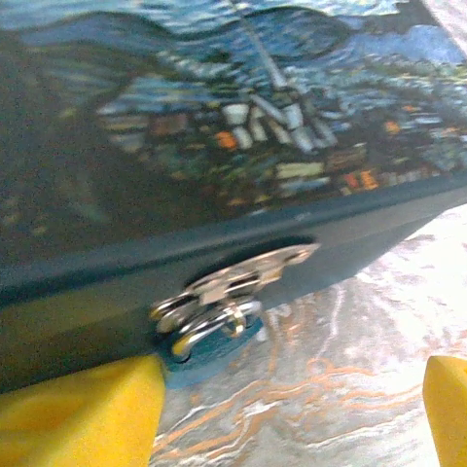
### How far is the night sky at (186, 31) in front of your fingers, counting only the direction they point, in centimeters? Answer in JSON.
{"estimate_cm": 0.9}

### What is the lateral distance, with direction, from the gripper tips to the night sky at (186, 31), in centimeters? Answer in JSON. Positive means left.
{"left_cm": 1.9}

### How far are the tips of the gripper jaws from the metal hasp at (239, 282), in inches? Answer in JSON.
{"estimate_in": 1.3}

